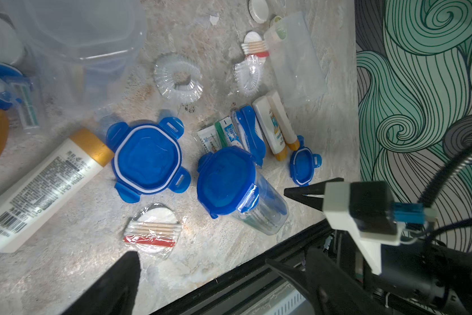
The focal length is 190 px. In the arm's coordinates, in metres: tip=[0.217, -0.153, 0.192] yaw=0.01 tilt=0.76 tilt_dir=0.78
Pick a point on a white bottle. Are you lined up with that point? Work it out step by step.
White bottle: pixel (20, 210)
Where the gripper would land if lowered vertically: (142, 195)
Gap right in the picture ≈ -0.107 m
Gap up in the picture ≈ 0.001 m
Picture right, in the arm's axes = (cos(yaw), sin(yaw)) = (cos(0.01), sin(0.01)) = (1.000, 0.010)
Picture up, in the arm's axes = (-sin(yaw), cos(yaw)) = (-0.010, 1.000)
Move = gap right × picture right + gap up × picture up = -0.107 × (1.000, 0.010) + 0.001 × (-0.010, 1.000) = (-0.107, 0.000) m
New position = tip + move = (0.217, -0.153) + (-0.107, 0.000) = (0.110, -0.153) m
Length of the move = √((-0.107)² + 0.000²) = 0.107 m
Lined up (within 0.02 m)? 0.107 ≥ 0.02, so no
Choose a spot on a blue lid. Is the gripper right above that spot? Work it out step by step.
Blue lid: pixel (226, 168)
Where the gripper would land if lowered vertically: (142, 195)
Gap right in the picture ≈ 0.083 m
Gap up in the picture ≈ 0.031 m
Picture right, in the arm's axes = (cos(yaw), sin(yaw)) = (cos(0.01), sin(0.01)) = (1.000, 0.010)
Picture up, in the arm's axes = (-sin(yaw), cos(yaw)) = (-0.010, 1.000)
Move = gap right × picture right + gap up × picture up = 0.083 × (1.000, 0.010) + 0.031 × (-0.010, 1.000) = (0.083, 0.032) m
New position = tip + move = (0.217, -0.153) + (0.083, 0.032) = (0.300, -0.121) m
Length of the move = √(0.083² + 0.032²) = 0.089 m
Lined up (within 0.02 m)? 0.089 ≥ 0.02, so no
